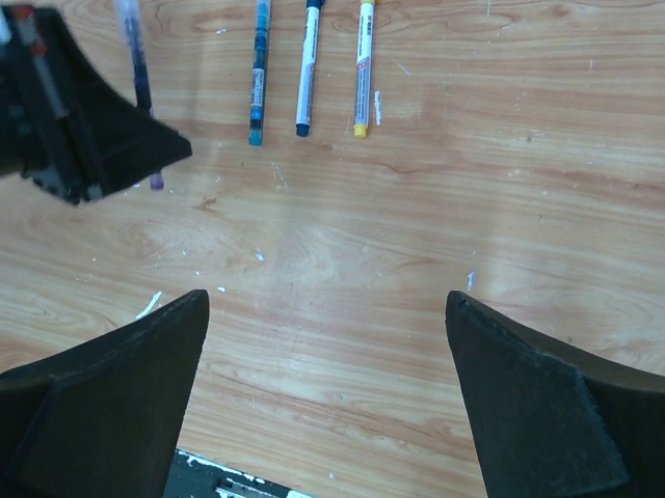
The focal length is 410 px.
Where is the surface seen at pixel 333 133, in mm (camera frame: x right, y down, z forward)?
(3, -87, 309)

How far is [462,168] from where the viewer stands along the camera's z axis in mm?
282

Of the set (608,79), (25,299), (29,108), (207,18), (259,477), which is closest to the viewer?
(29,108)

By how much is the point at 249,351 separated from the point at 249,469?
0.09 m

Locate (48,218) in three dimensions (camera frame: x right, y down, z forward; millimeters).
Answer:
(-268, -27, 381)

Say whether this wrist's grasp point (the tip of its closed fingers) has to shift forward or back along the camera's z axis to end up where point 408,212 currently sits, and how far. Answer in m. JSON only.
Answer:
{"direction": "forward", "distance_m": 0.142}

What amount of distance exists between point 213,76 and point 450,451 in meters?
0.34

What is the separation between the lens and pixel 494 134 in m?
0.28

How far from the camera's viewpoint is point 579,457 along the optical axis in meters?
0.07

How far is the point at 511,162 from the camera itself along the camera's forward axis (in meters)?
0.27

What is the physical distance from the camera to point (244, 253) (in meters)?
0.32

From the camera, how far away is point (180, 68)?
0.35 meters

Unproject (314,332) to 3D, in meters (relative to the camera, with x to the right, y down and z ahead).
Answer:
(-0.011, 0.065, 0.305)

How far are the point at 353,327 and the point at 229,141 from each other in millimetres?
181

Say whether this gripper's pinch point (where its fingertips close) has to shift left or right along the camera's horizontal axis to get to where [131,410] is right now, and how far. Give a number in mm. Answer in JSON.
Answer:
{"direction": "left", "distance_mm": 39}

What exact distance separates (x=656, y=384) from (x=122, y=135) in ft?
0.91

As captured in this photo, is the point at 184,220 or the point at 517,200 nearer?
the point at 517,200

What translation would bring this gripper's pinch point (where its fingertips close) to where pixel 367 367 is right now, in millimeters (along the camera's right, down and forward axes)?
(34, 69, 143)

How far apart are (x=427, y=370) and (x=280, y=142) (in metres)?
0.20

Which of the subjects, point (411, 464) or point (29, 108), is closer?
point (29, 108)

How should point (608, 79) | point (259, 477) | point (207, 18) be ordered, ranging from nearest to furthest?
point (608, 79) < point (259, 477) < point (207, 18)

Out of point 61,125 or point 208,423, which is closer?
point 61,125

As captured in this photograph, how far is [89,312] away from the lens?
1.188ft

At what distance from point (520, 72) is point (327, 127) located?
0.14 metres

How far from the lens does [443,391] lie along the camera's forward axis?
0.911 feet

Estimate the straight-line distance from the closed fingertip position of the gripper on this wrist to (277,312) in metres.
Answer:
0.17

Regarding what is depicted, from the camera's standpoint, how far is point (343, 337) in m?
0.30
